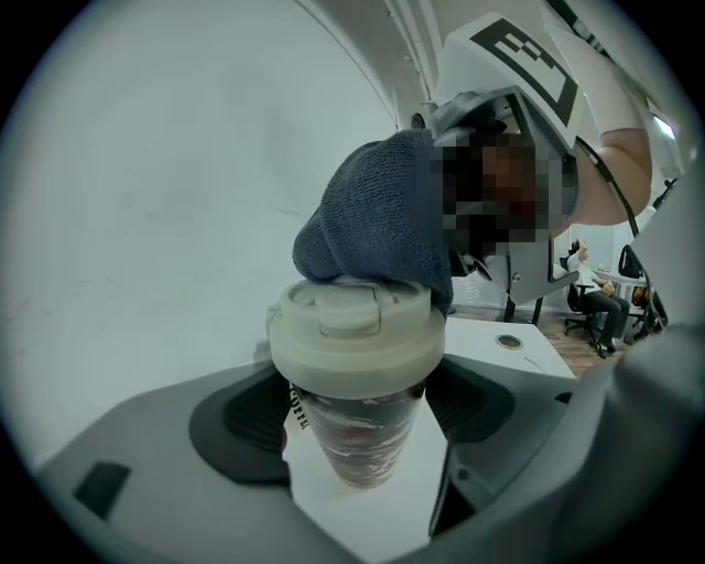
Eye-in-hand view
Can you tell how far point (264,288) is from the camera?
About 14.6 in.

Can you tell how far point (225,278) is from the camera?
About 11.4 in.

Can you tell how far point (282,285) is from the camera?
About 16.4 in.

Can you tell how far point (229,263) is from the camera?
About 11.6 in.

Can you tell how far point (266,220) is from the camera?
About 14.2 in.

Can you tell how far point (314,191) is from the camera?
About 19.4 in.

